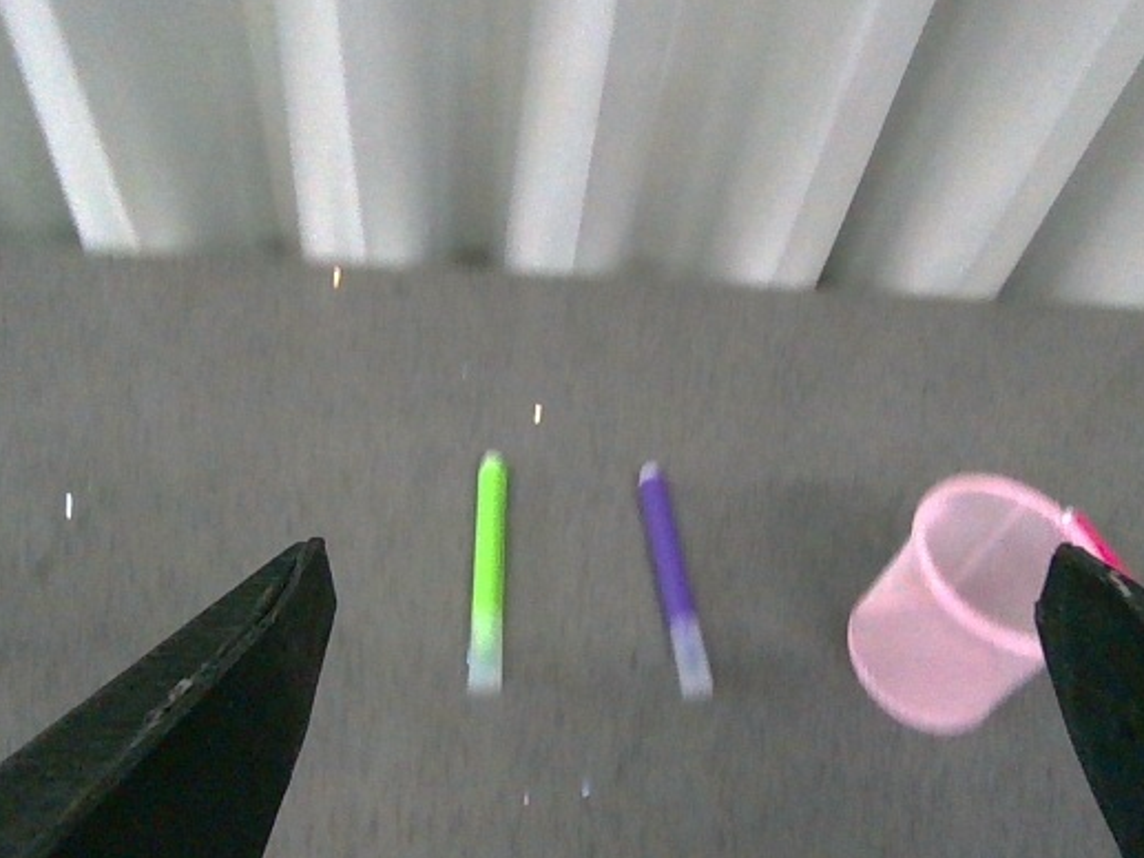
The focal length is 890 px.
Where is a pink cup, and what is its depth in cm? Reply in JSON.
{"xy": [941, 635], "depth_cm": 38.3}
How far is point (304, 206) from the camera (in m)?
0.592
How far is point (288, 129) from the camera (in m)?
0.550
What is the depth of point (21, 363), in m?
0.511
